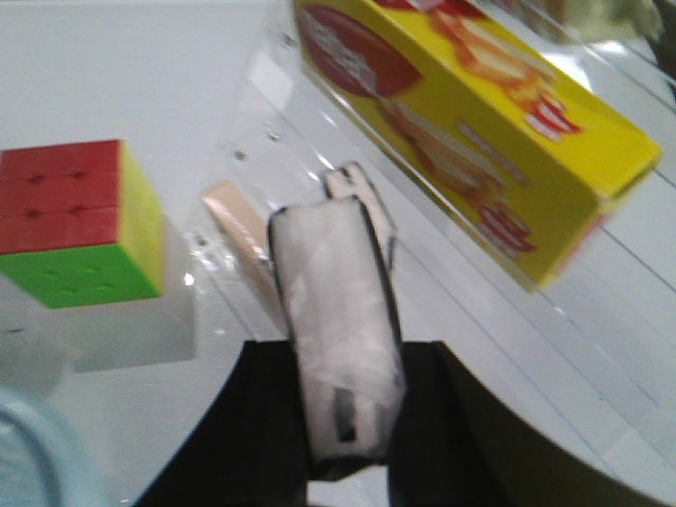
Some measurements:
Q1. Distance of pixel x=603, y=456 from the lens?
[a] 36 centimetres
[b] 57 centimetres
A1. a

Q2. Let me know the depth of pixel x=360, y=54.
[a] 26 centimetres
[b] 51 centimetres
[c] 14 centimetres
A2. a

Q3. Compare pixel x=500, y=262 with pixel x=162, y=148: which one is closer to the camera?
[a] pixel x=162, y=148
[b] pixel x=500, y=262
A3. b

Q4. Is pixel x=374, y=99 less than 58 centimetres out from the lens?
[a] Yes
[b] No
A4. a

Q5. How far does the camera sit from pixel x=577, y=451?
[a] 37 centimetres
[b] 22 centimetres
A5. a

Q6. What's the camera's distance to pixel x=620, y=313?
[a] 25 centimetres
[b] 42 centimetres
[c] 68 centimetres
[d] 15 centimetres
A6. b

Q7. Tell me how far it is between pixel x=620, y=313 and pixel x=500, y=262.
[a] 12 centimetres
[b] 20 centimetres
[c] 7 centimetres
A7. b

